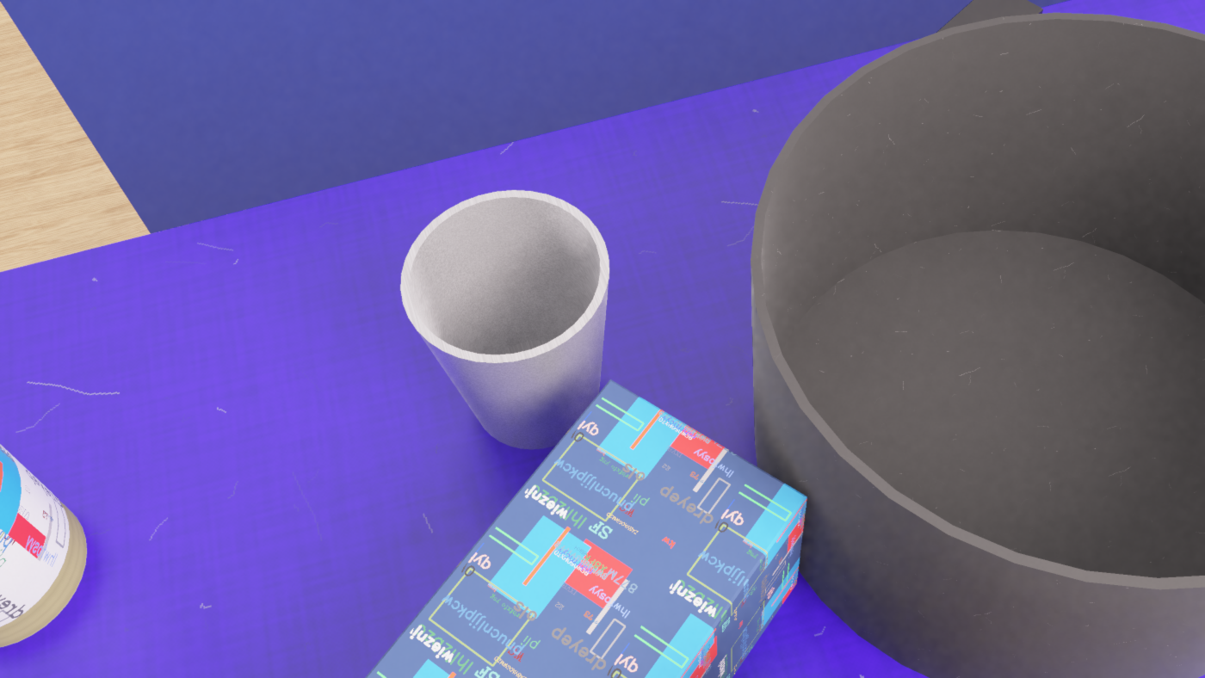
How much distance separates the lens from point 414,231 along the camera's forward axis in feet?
1.758

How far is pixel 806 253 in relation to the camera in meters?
0.457

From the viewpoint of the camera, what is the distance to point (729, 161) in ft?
1.777

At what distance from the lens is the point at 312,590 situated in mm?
453

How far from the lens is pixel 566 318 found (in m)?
0.479

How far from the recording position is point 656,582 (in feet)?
1.202

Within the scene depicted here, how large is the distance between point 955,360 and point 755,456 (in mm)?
85

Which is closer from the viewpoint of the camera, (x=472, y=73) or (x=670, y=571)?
(x=670, y=571)

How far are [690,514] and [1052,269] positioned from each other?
206 mm

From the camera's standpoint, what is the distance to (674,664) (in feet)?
1.158

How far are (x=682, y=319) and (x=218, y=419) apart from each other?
0.187 metres

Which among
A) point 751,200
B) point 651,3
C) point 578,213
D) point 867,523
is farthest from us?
point 651,3

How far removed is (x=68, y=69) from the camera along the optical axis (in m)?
0.840

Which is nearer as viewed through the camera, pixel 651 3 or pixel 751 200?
pixel 751 200

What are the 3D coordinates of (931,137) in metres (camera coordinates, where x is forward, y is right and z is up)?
(0.454, 0.119, 0.073)

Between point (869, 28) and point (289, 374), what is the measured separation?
0.659 metres

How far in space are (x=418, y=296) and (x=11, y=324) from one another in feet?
0.690

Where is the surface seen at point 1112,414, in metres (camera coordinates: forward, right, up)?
(0.458, 0.186, -0.027)

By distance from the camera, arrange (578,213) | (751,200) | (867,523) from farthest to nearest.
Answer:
(751,200) > (578,213) > (867,523)

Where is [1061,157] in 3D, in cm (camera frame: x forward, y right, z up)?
(46.6, 17.0, 6.7)

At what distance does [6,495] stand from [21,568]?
30mm

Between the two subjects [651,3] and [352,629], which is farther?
[651,3]

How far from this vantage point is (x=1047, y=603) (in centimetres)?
33.1
